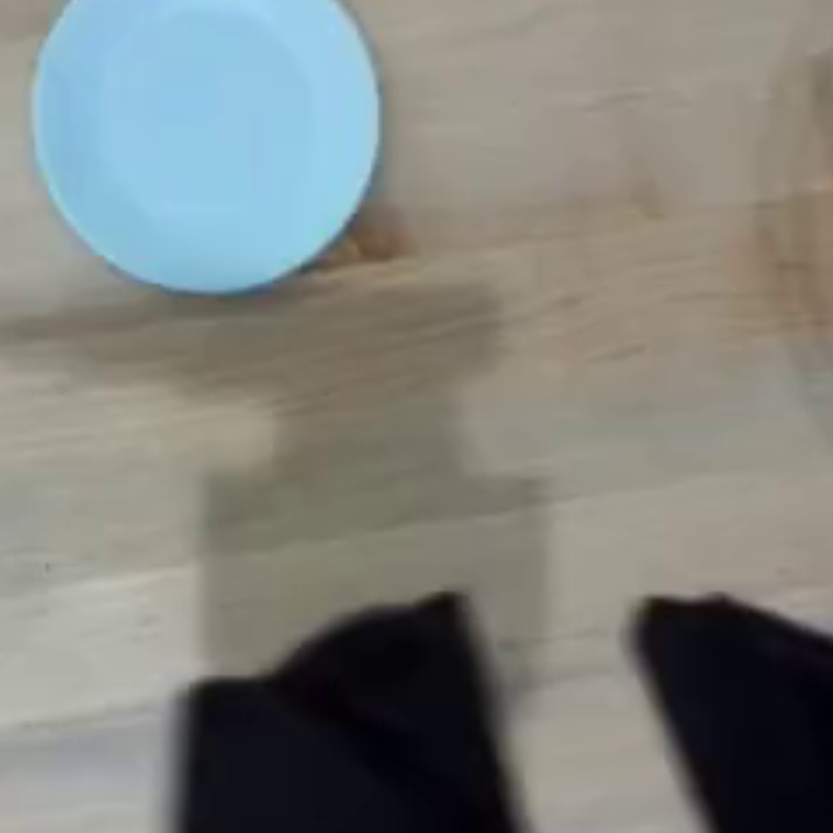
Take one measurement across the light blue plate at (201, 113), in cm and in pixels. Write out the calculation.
Physical size ~ 11.6 cm
Edges: (33, 117), (383, 117)
Size in pixels = 383 - 33 = 350 px
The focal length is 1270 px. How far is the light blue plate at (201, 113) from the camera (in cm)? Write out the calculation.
Depth = focal length * physical size / size in pixels = 1270 * 11.6 / 350 = 42.1 cm
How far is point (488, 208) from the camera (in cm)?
43.7
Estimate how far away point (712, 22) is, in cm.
43.5
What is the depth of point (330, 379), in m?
0.440
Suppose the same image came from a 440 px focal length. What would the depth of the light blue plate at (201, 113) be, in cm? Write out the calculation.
Depth = focal length * physical size / size in pixels = 440 * 11.6 / 350 = 14.6 cm
